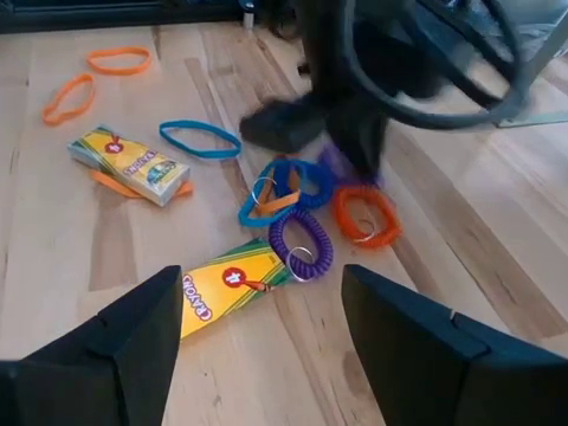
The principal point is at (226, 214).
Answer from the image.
Prompt: What is the 3D position of the purple coil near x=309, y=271 relative to the camera, given as x, y, z in centimeters with axes x right, y down, z forward?
Response: (5.0, 4.0, 25.4)

